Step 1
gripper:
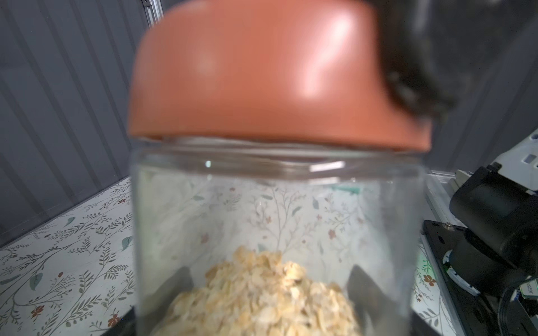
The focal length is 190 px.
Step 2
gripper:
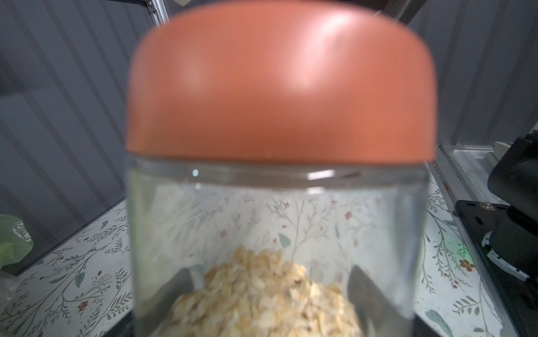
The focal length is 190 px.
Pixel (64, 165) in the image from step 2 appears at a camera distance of 422mm.
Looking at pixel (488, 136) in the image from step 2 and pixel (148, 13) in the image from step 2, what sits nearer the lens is pixel (488, 136) in the image from step 2.
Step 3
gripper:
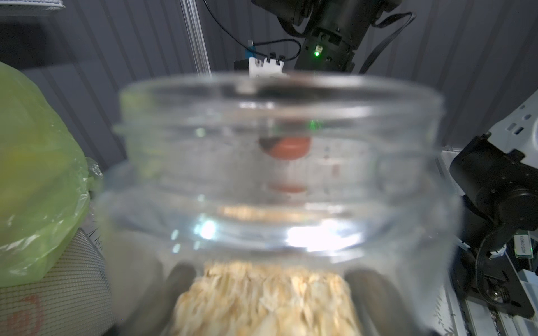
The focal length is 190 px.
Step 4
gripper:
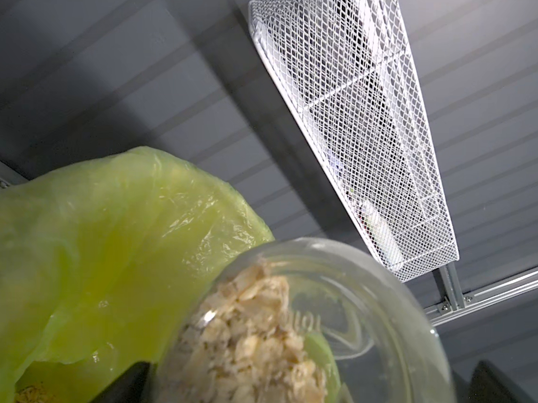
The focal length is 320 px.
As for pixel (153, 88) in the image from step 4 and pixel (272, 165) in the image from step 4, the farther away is pixel (272, 165) in the image from step 4.
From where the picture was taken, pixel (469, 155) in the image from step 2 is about 441mm away.
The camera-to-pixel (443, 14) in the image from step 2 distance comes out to 372mm.
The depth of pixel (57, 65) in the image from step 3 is 403mm.
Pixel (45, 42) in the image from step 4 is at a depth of 360mm.
